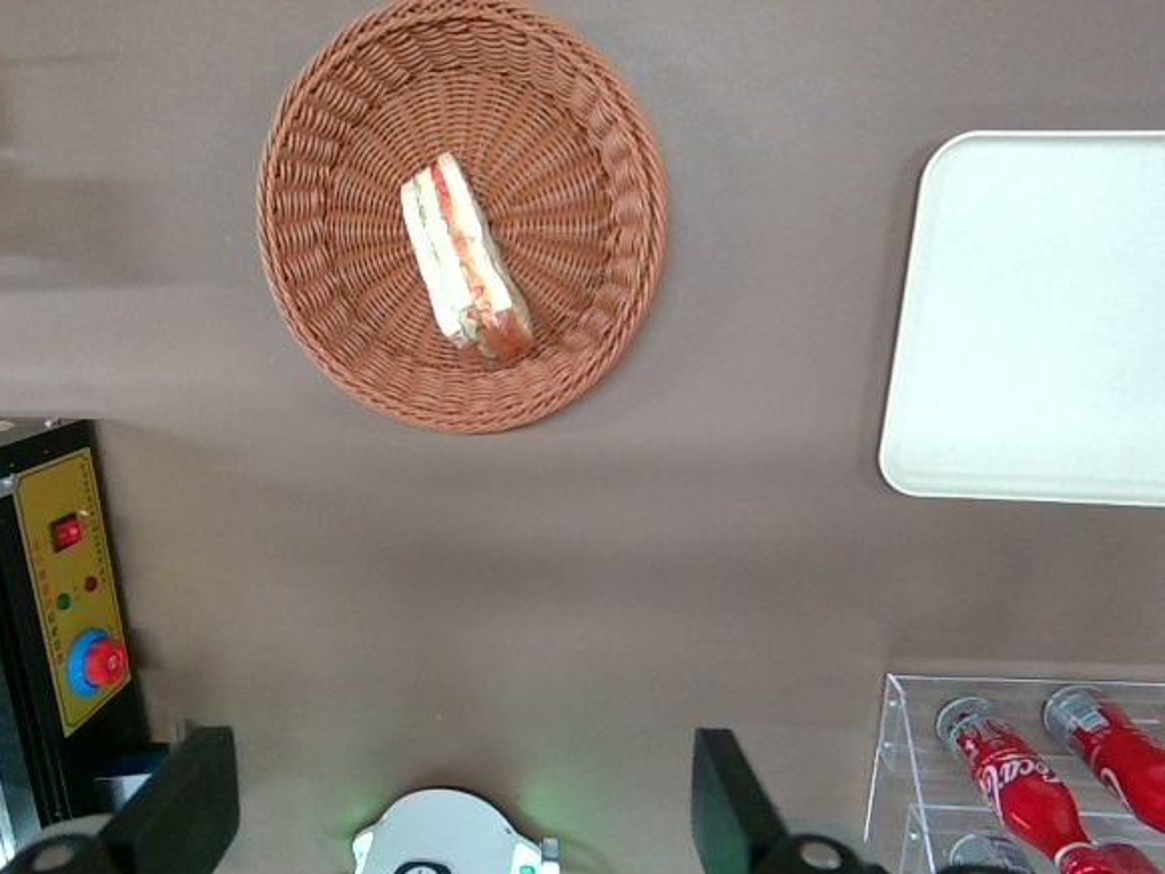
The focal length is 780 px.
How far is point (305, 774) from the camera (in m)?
0.765
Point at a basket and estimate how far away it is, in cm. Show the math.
Position in the image: (347, 261)
Opposite edges: (259, 216), (664, 216)
Size in pixels = 664 - 259 = 405 px
Real size ≈ 28.9 cm
Distance = focal length · real size / size in pixels = 780 · 28.9 / 405 = 55.7 cm
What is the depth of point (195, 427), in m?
0.668
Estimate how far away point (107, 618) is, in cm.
69.3
